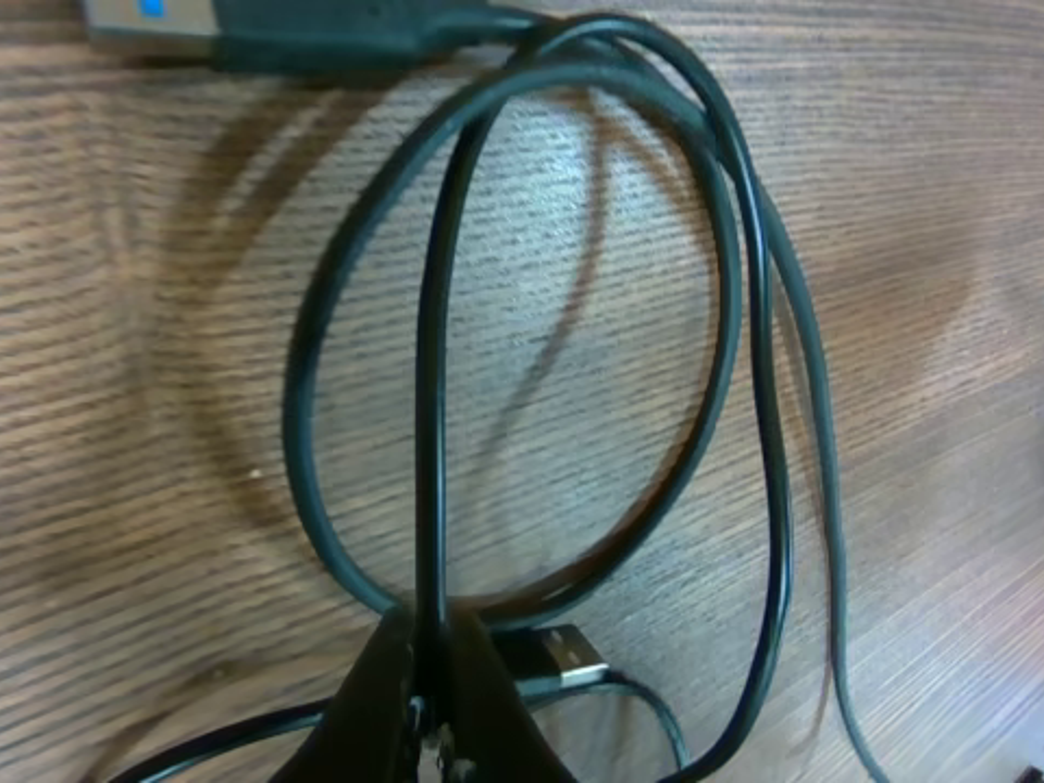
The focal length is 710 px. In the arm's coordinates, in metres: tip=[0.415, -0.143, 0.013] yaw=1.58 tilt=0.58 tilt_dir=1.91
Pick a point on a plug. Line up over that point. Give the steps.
Plug: at (259, 35)
Where the gripper would land: (354, 566)
Error right in the picture ≈ -0.013 m
Error up in the picture ≈ 0.076 m
Picture right, in the arm's axes = (cos(yaw), sin(yaw)) = (cos(1.58), sin(1.58)) = (-0.009, 1.000)
Picture up, in the arm's axes = (-sin(yaw), cos(yaw)) = (-1.000, -0.009)
Move = error right × picture right + error up × picture up = -0.013 × (-0.009, 1.000) + 0.076 × (-1.000, -0.009) = (-0.076, -0.014) m
New position = tip + move = (0.415, -0.143) + (-0.076, -0.014) = (0.339, -0.157) m
Distance to move = √((-0.076)² + (-0.014)²) = 0.077 m
Lined up to begin with (within 0.02 m)? 0.077 ≥ 0.02, so no
